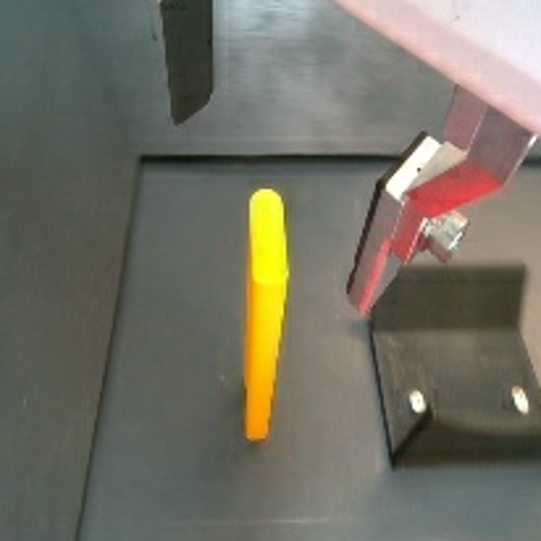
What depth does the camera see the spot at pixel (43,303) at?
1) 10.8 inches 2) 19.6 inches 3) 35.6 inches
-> 1) 10.8 inches
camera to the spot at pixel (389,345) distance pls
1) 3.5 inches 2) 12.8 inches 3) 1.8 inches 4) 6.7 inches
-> 2) 12.8 inches
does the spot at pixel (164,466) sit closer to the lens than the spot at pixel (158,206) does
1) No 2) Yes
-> 2) Yes
